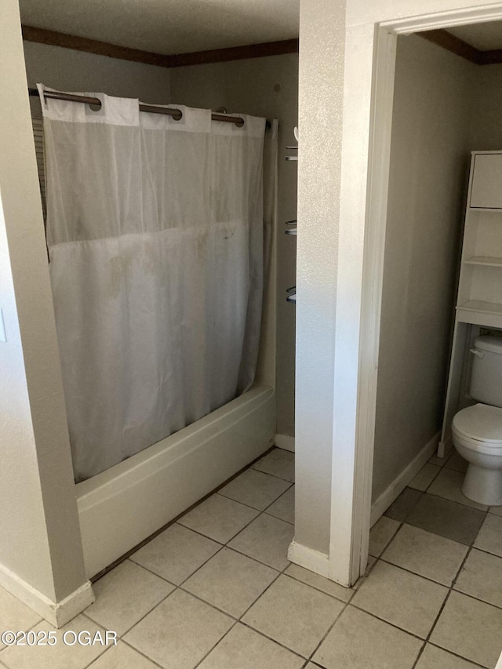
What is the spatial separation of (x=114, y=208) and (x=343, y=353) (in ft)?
3.45

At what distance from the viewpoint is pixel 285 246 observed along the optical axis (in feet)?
9.89

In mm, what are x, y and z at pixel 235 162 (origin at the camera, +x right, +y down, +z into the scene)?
(-75, -842, 2709)

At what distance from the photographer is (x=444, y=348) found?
313 centimetres

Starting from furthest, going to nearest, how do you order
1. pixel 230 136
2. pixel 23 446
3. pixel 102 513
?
1. pixel 230 136
2. pixel 102 513
3. pixel 23 446

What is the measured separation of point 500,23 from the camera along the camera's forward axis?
2277 mm

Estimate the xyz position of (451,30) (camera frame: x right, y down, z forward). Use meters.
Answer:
(0.86, -1.31, 2.38)

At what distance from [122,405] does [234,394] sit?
85 cm

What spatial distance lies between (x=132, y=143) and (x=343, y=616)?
198 centimetres

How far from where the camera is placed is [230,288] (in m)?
2.87

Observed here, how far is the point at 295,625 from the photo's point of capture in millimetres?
2016

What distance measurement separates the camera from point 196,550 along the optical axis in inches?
95.3

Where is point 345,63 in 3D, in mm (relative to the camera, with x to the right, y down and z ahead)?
(295, -844, 1724)

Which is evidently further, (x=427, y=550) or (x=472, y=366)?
(x=472, y=366)

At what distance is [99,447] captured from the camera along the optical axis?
7.66ft

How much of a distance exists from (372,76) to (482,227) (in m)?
1.50

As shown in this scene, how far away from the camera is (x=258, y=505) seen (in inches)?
108

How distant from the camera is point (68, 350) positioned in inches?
84.0

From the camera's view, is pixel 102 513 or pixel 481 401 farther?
pixel 481 401

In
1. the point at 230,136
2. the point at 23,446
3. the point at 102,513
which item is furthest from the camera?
the point at 230,136

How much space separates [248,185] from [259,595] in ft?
6.24

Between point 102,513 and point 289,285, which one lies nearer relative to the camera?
point 102,513

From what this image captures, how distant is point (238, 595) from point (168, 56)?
2729mm
